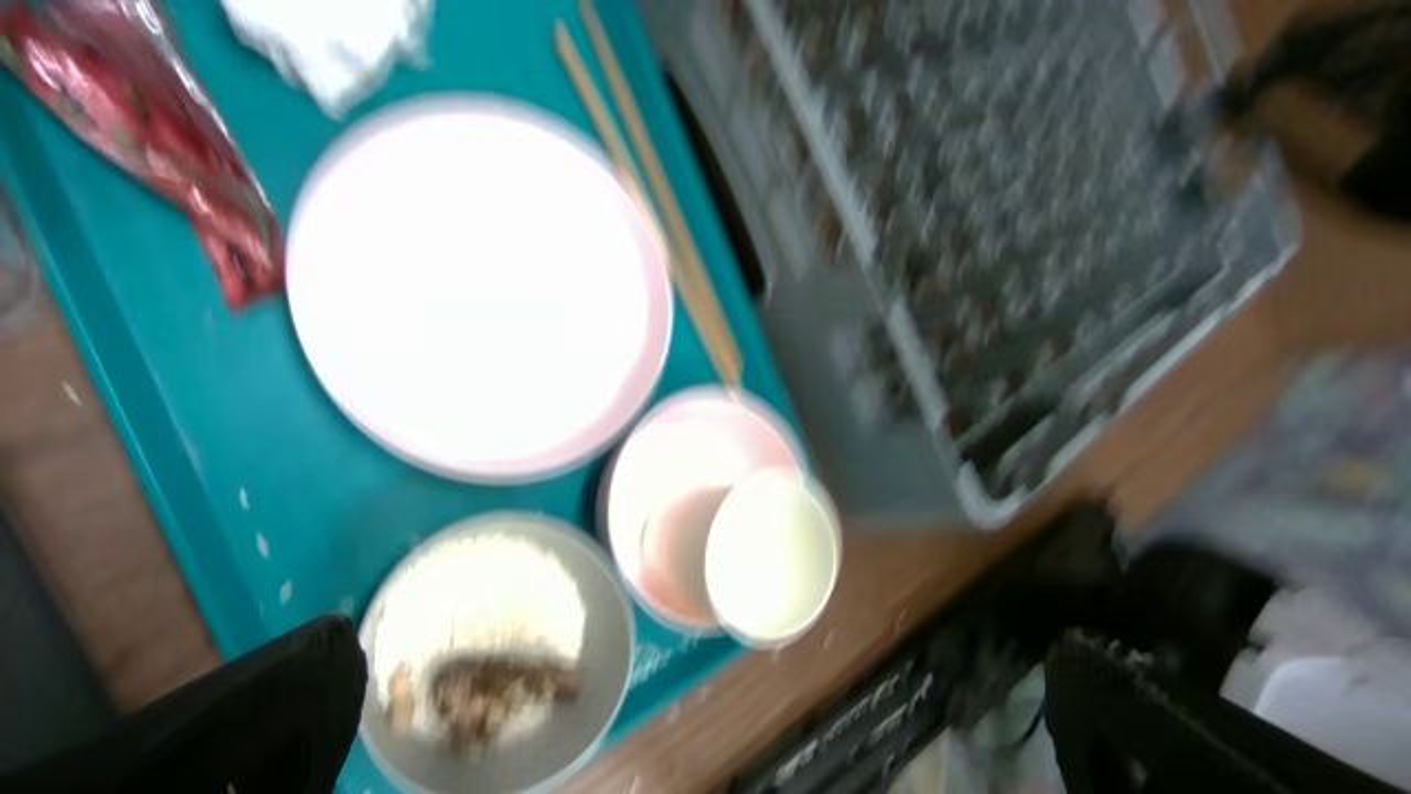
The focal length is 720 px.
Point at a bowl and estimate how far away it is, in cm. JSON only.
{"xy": [713, 437], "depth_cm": 39.3}
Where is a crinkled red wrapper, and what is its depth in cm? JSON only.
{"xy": [91, 54], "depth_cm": 28.0}
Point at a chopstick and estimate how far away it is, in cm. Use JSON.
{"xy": [688, 272], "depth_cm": 42.5}
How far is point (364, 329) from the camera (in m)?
0.33
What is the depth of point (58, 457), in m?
0.28
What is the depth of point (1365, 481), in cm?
78.2
